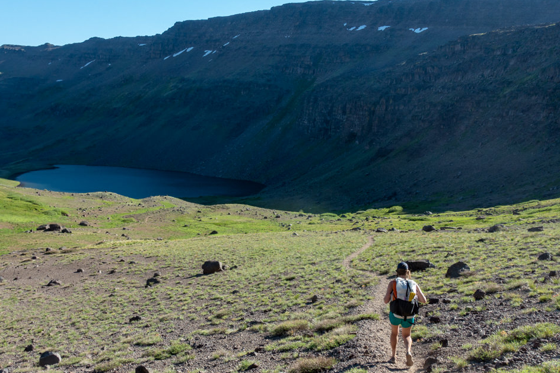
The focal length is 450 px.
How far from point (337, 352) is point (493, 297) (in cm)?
690

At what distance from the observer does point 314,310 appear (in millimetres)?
17980

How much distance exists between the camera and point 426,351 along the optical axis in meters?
12.3

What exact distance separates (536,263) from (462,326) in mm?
8965

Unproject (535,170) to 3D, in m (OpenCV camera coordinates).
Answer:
(42.15, -2.54, 80.47)

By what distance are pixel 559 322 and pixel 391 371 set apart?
5.19 m

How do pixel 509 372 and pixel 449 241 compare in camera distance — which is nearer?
pixel 509 372

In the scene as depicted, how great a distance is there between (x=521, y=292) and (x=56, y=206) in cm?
7413

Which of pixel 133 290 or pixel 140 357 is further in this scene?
pixel 133 290

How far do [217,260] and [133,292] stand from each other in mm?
8468

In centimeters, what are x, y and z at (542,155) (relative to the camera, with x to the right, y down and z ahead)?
(4484, -519, 8344)

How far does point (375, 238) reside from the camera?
40.3 metres

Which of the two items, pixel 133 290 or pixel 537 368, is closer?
pixel 537 368

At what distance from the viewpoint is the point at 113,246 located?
145 ft

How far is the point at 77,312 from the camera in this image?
22411 millimetres

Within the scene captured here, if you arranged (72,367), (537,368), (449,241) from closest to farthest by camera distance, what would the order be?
1. (537,368)
2. (72,367)
3. (449,241)

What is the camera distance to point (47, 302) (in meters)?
25.0

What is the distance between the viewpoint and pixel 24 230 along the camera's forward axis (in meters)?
55.8

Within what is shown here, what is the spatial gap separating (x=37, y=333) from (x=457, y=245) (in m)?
24.2

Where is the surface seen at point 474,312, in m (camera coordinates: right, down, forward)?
(6.06, 3.99, 14.94)

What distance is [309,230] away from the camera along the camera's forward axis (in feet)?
189

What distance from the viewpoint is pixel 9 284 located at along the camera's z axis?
29941 mm

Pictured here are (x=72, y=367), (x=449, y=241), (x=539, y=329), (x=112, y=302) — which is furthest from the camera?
(x=449, y=241)
